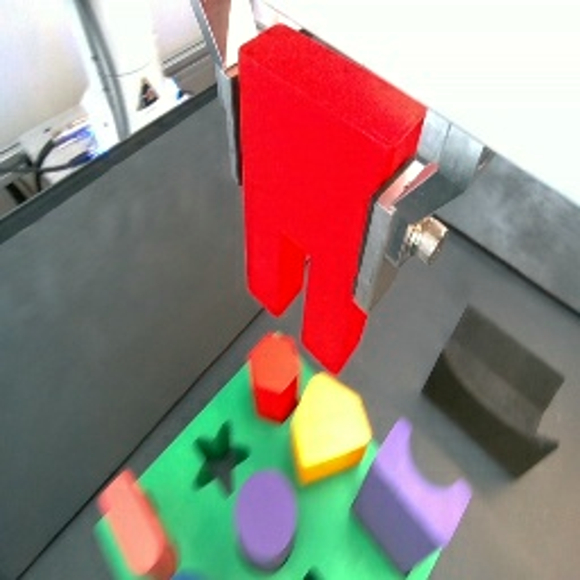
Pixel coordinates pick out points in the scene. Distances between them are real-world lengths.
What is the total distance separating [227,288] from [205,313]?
0.128 ft

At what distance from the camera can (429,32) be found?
70mm

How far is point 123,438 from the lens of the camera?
392 mm

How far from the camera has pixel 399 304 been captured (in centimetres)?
50.3

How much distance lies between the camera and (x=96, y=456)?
14.82 inches

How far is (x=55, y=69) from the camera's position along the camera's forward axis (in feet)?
2.35

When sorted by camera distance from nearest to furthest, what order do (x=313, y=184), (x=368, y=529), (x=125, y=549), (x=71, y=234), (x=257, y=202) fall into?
(x=313, y=184) < (x=257, y=202) < (x=125, y=549) < (x=368, y=529) < (x=71, y=234)

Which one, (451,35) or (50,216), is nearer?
(451,35)

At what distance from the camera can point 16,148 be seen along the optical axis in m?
0.70

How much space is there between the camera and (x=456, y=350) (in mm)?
460

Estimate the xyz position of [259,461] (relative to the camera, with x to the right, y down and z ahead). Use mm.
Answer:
(-23, 125, 349)

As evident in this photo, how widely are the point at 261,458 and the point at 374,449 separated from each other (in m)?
0.11

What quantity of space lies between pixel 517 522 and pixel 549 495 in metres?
0.05

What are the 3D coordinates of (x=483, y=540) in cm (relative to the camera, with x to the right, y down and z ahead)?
(20.6, 19.1, 36.1)

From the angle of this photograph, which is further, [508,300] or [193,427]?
[508,300]

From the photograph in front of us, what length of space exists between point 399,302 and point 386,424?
144 mm

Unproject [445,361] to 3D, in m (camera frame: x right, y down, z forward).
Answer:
(0.176, 0.056, 0.384)

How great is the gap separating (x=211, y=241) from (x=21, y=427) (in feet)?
0.80

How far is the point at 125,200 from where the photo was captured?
0.39 m

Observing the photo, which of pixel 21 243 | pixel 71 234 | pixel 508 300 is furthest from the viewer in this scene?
pixel 508 300

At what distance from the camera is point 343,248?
137 millimetres

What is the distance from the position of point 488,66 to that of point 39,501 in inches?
17.25

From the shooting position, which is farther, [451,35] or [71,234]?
[71,234]
